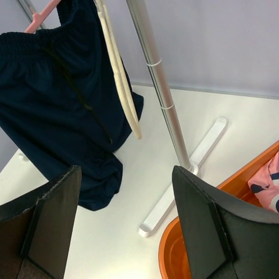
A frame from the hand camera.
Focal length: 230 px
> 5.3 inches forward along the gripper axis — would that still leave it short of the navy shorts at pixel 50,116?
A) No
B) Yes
B
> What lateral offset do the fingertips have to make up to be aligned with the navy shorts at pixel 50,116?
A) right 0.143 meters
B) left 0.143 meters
B
